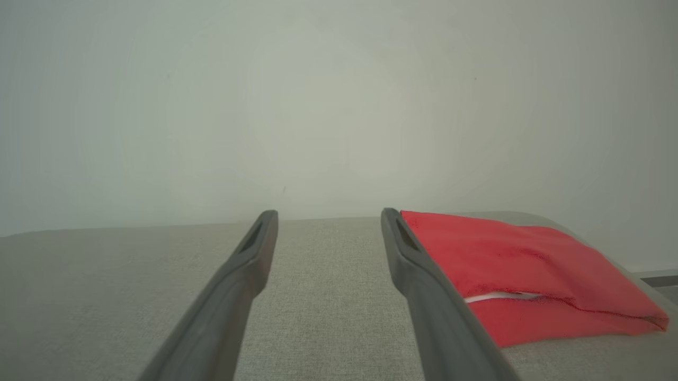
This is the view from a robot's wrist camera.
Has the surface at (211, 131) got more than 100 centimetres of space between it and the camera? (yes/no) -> No.
